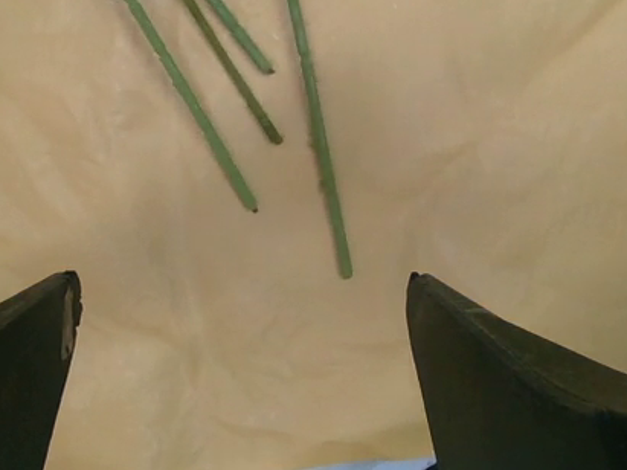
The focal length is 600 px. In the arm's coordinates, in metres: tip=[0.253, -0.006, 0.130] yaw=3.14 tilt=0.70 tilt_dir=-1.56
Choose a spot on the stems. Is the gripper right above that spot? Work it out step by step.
Stems: at (301, 37)
Spot straight below the gripper: (257, 208)
Error right in the image: about 0.019 m
Error up in the image: about 0.072 m
Image right, in the arm's axes = (cos(yaw), sin(yaw)) = (cos(3.14), sin(3.14)) = (-1.000, 0.002)
Image up, in the arm's axes = (-sin(yaw), cos(yaw)) = (-0.002, -1.000)
Move = error right * image right + error up * image up = 0.019 * (-1.000, 0.002) + 0.072 * (-0.002, -1.000) = (-0.019, -0.072) m
New position = tip + move = (0.253, -0.006) + (-0.019, -0.072) = (0.234, -0.078) m
Distance to move = sqrt((-0.019)^2 + (-0.072)^2) = 0.074 m
Lined up (within 0.02 m)? 0.074 >= 0.02, so no
